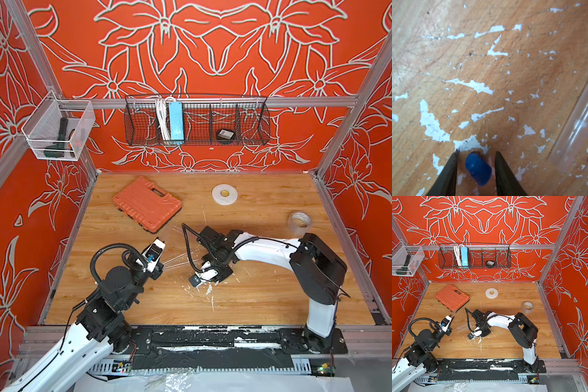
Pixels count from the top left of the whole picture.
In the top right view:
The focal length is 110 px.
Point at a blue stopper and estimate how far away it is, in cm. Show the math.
Position in the image: (478, 168)
Opposite edges: (466, 157), (489, 180)
Span in the image = √((489 - 466)² + (180 - 157)²) = 33 px
Physical span ≈ 2.6 cm
Distance = focal length · physical span / span in the image = 110 · 2.6 / 33 = 8.7 cm
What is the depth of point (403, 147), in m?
0.091
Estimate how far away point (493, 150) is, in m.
0.101
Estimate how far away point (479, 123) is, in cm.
9.5
